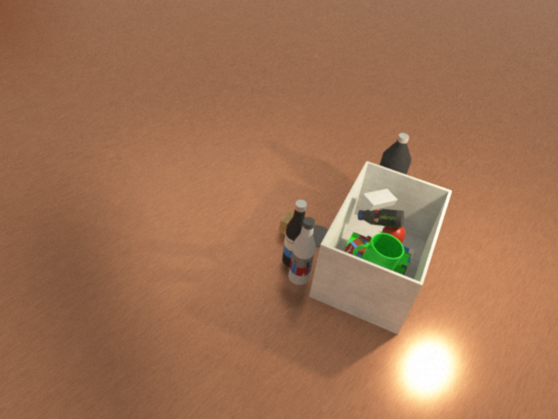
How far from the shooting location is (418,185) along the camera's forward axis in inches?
55.80

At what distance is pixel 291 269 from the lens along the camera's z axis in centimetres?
135.4

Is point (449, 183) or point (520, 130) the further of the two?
point (520, 130)

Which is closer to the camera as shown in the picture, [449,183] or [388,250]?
[388,250]

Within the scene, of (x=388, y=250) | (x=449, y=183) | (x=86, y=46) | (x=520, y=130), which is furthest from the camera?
(x=86, y=46)

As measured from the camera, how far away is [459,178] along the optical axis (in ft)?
5.856

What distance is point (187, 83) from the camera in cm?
208.6

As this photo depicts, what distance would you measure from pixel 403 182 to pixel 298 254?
1.321ft

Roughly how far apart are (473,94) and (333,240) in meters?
1.325

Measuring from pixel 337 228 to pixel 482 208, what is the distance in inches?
25.64

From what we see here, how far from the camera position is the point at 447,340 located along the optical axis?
4.214ft

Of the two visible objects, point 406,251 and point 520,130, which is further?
point 520,130

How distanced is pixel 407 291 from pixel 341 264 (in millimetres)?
173

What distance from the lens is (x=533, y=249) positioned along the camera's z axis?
1.557 meters

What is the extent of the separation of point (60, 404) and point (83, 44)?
1.701 m

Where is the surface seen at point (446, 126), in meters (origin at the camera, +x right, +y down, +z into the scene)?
(0.707, -0.351, 2.030)

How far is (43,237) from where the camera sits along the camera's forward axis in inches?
55.92

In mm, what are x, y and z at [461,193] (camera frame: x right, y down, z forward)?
(655, -58, 1726)

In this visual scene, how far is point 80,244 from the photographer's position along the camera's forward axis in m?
1.415

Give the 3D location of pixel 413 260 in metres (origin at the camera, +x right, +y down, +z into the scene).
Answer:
(0.412, 0.157, 1.474)

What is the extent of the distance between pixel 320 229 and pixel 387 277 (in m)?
0.401

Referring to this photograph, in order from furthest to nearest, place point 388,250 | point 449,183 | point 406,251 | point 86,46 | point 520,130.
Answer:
point 86,46 → point 520,130 → point 449,183 → point 406,251 → point 388,250

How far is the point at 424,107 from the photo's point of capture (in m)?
2.120
